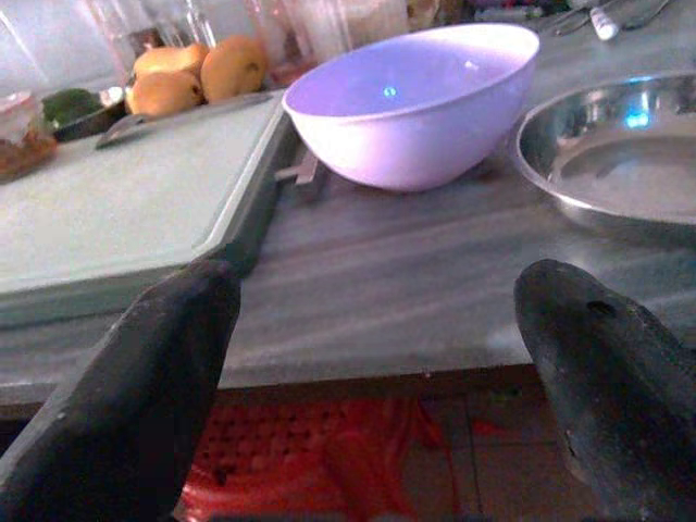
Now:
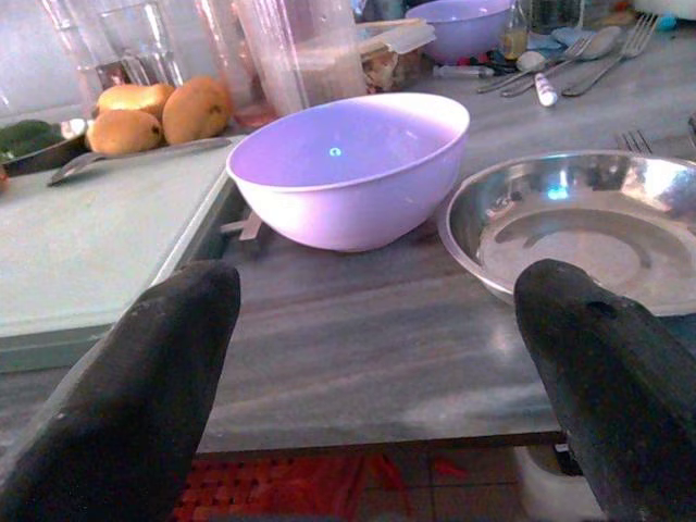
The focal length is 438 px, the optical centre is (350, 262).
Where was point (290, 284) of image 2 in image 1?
[352, 224]
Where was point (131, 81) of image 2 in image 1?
[165, 44]
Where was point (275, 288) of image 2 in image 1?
[337, 229]
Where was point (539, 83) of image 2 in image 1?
[596, 17]
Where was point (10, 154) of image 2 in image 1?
[55, 123]
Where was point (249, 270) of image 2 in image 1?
[307, 214]
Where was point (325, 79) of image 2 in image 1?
[369, 25]
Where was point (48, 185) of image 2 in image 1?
[96, 148]
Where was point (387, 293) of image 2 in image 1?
[455, 226]
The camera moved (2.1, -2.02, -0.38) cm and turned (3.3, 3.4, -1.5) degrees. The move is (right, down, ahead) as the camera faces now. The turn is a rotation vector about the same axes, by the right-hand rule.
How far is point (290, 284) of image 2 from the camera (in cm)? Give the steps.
In image 1: (352, 224)
Lens distortion: small
With the camera's turn undone = (352, 224) rotated by (-3.3, -3.4, 1.5) degrees = (327, 249)
Shift in x = 327 - 290 = 37 px
Pixels from centre = 327 - 350 = -23 px
Depth = (focal length * move right - pixels from centre * move ahead) / shift = (438 * 2.1 - (-23) * (-0.38)) / 37 = (919.8 - 8.74) / 37 = 911.06 / 37 = 24.6 cm
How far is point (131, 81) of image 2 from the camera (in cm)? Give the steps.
In image 1: (165, 44)
Lens distortion: small
With the camera's turn undone = (165, 44) rotated by (-3.3, -3.4, 1.5) degrees = (145, 64)
Shift in y = 64 - 81 = -17 px
Pixels from centre = 64 - 262 = -198 px
Depth = (focal length * move down - pixels from centre * move ahead) / shift = (438 * (-2.02) - (-198) * (-0.38)) / (-17) = (-884.76 - 75.24) / (-17) = -960 / (-17) = 56.5 cm
